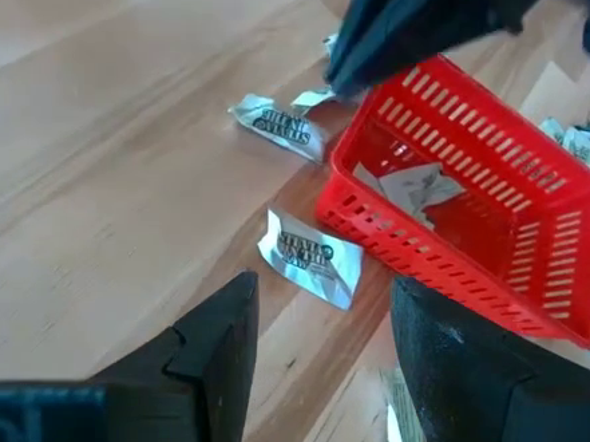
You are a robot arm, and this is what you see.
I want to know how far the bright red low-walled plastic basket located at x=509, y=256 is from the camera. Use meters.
about 0.28 meters
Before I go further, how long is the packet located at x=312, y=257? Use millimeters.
about 56 millimeters
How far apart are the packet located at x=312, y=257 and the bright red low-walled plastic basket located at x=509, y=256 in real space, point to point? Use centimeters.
about 14 centimeters
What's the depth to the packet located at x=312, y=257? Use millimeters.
about 226 millimeters
